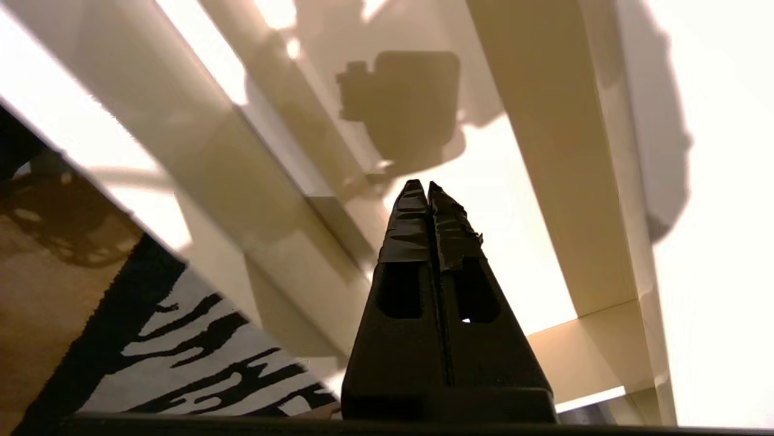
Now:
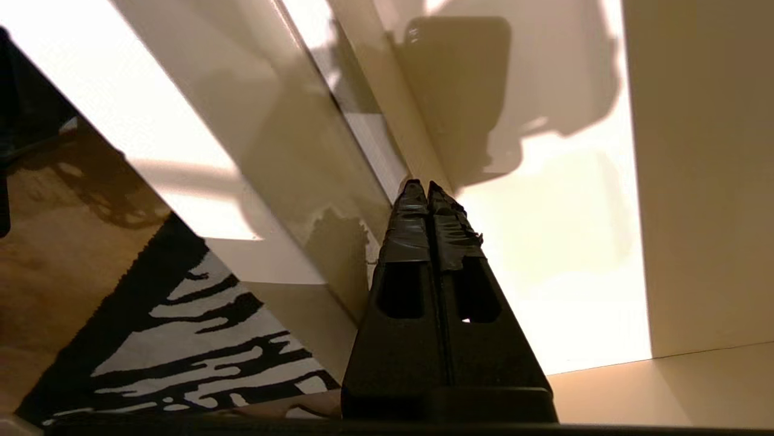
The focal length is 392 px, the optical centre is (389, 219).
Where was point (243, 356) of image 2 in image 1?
[223, 385]
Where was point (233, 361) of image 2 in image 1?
[212, 392]
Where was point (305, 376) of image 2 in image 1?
[288, 398]
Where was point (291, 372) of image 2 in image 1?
[273, 395]
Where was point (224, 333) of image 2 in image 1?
[200, 364]
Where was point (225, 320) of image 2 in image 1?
[200, 349]
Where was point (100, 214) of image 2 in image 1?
[61, 257]
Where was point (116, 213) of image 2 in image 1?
[78, 254]
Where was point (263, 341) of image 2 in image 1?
[241, 367]
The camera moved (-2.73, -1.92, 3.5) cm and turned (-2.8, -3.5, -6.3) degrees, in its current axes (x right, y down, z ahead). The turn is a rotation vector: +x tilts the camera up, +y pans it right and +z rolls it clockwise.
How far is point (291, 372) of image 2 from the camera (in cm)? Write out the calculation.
Match in image 1: (273, 395)
Lens distortion: small
With the camera's turn undone = (273, 395) rotated by (2.8, 3.5, 6.3) degrees = (284, 358)
Shift in y = 358 - 372 = -14 px
Pixels from centre = 358 - 219 = 139 px
Depth = (focal length · move down - pixels from centre · move ahead) / shift = (392 · (-1.92) - 139 · 3.5) / (-14) = (-752.64 - 486.5) / (-14) = -1239.14 / (-14) = 88.5 cm
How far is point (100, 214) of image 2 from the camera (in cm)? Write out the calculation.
Match in image 1: (61, 257)
Lens distortion: small
With the camera's turn undone = (61, 257) rotated by (2.8, 3.5, 6.3) degrees = (99, 203)
Shift in y = 203 - 214 = -11 px
Pixels from centre = 203 - 219 = -16 px
Depth = (focal length · move down - pixels from centre · move ahead) / shift = (392 · (-1.92) - (-16) · 3.5) / (-11) = (-752.64 - (-56)) / (-11) = -696.64 / (-11) = 63.3 cm
